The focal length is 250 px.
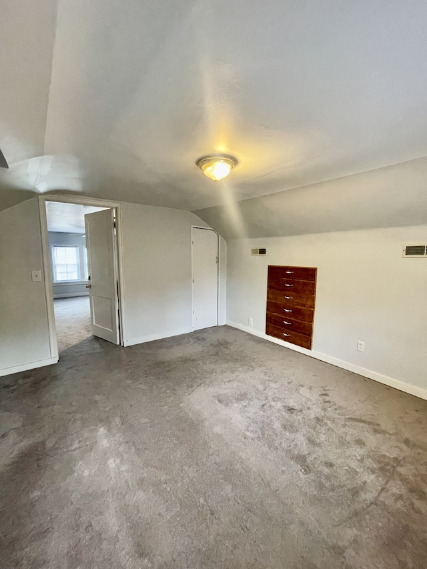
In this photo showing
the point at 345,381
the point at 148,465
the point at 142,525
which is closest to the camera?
the point at 142,525

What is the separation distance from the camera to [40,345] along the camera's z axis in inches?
129

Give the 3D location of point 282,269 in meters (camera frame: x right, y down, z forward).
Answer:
(1.07, -0.24, 3.94)

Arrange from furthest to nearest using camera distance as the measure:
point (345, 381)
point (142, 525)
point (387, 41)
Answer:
point (345, 381), point (142, 525), point (387, 41)

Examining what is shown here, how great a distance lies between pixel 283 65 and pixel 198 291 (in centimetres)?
392

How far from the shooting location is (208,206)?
12.9 feet

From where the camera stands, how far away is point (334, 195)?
2.69 metres

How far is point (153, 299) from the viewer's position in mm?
4176

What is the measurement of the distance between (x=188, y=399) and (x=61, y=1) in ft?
8.89

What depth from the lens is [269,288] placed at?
4.19 m

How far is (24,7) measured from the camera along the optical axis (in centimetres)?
64

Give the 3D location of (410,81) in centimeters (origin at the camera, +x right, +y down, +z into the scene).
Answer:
(84, -87, 108)

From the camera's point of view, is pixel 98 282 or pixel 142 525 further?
pixel 98 282

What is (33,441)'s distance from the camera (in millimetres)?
1994

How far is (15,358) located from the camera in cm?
311

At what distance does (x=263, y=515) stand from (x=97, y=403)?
1796mm

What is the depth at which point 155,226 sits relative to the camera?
4.06 m

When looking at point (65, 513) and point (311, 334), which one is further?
point (311, 334)

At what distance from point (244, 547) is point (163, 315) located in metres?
3.31

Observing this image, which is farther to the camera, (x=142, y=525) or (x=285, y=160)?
(x=285, y=160)

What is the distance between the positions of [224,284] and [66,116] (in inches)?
158

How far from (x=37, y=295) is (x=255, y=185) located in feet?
9.72

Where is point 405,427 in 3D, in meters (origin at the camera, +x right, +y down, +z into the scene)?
(1.64, 1.22, 2.17)
